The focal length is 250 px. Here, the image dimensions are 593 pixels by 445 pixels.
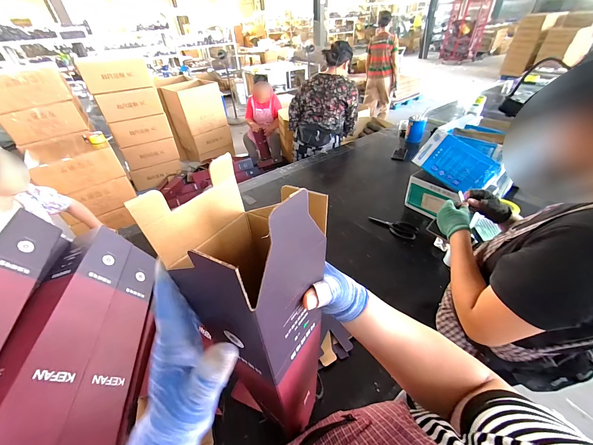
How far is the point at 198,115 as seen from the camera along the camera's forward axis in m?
2.596

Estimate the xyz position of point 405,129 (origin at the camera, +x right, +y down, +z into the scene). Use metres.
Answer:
(0.729, -0.624, 1.690)

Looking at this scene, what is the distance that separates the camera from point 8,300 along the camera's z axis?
49.3 cm

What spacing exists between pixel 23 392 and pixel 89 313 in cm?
15.5

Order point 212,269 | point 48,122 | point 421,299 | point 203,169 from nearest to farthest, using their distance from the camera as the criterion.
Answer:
point 212,269, point 421,299, point 48,122, point 203,169

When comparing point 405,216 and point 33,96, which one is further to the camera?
point 33,96

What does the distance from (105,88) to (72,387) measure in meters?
2.231

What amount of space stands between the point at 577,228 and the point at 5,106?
110.91 inches

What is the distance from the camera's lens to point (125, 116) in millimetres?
2132

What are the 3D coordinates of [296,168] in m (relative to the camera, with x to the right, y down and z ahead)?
(-0.001, -0.309, 1.441)

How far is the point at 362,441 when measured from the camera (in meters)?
0.286

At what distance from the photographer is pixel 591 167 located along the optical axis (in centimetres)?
51.3

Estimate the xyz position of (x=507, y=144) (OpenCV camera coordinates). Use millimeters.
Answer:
(651, -241, 778)

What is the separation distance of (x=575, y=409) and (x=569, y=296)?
1268 mm

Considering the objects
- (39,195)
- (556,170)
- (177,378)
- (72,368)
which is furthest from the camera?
(39,195)

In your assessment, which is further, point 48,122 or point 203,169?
point 203,169

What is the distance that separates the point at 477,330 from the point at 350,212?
28.41 inches

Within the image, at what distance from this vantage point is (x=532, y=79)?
6.362 feet

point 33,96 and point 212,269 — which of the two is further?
point 33,96

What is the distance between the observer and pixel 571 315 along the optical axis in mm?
409

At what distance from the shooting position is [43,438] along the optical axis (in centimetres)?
42.1

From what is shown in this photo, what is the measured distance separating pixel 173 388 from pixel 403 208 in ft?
3.783

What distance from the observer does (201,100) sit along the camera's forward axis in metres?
2.531
